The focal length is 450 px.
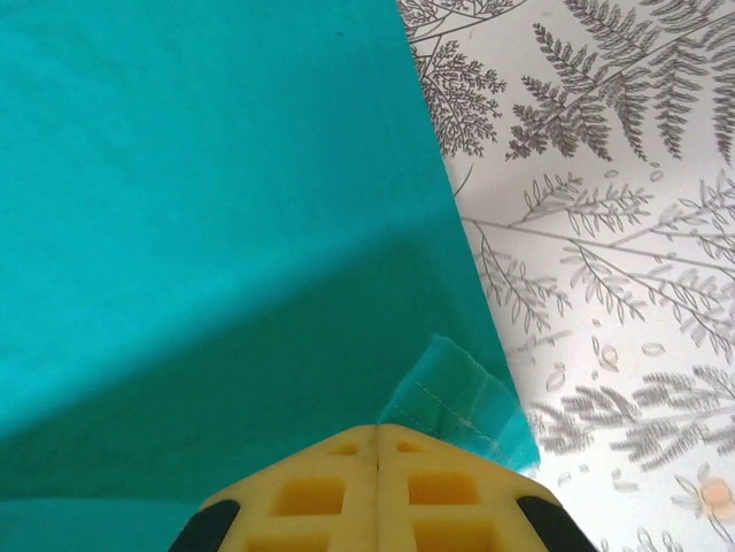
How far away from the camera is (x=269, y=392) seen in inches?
7.59

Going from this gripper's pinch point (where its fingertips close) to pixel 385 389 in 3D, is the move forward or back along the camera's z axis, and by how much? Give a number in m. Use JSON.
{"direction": "forward", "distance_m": 0.094}

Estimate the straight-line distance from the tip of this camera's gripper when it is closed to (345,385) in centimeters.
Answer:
9.7

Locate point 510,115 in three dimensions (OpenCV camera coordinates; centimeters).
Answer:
(5.6, -6.4, 18.0)

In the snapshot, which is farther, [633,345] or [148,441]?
[148,441]

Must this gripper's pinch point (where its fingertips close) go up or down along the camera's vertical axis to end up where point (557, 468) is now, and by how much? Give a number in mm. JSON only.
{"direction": "down", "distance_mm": 43}

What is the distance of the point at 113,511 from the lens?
200mm

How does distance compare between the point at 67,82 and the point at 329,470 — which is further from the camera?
the point at 67,82

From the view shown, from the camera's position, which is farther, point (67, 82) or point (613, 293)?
point (67, 82)

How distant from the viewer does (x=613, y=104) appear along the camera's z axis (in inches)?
6.88

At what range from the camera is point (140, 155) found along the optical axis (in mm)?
195

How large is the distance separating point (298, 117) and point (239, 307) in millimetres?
84

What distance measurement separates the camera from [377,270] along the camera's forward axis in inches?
7.36

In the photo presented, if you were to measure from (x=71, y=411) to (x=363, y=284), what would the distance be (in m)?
0.145

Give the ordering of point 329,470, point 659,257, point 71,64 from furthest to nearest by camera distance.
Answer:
point 71,64 > point 659,257 > point 329,470

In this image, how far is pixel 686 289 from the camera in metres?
0.173

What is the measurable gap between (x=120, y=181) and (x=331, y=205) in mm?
95

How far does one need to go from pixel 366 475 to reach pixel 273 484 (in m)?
0.015

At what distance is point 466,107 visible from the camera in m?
0.182

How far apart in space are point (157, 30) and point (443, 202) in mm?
145

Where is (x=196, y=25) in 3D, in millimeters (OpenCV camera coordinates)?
(-75, -107, 191)

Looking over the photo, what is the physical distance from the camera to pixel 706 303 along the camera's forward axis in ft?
0.567

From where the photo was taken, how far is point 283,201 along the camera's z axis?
189 mm

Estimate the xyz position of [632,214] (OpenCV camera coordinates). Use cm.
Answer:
(10.3, -2.4, 17.5)

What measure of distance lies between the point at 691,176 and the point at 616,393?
0.090 m

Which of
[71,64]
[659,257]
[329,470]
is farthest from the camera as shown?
[71,64]

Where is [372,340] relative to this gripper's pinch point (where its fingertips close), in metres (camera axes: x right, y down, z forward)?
(0.000, -0.008, 0.094)
